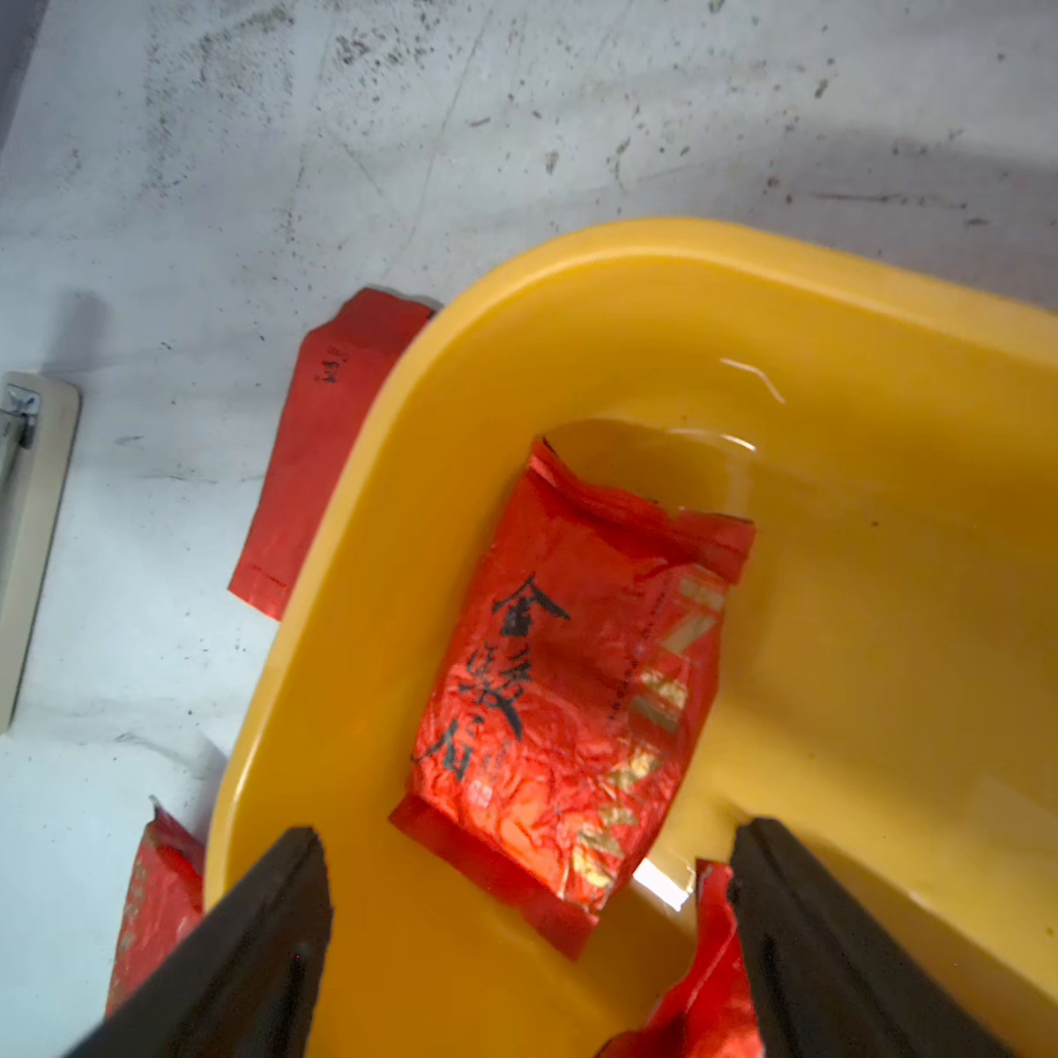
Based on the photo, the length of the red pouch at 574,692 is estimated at 9 cm.
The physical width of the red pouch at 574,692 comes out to 6 cm.
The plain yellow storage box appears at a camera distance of 11 cm.
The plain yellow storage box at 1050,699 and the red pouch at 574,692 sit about 9 cm from each other.
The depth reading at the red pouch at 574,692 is 13 cm.
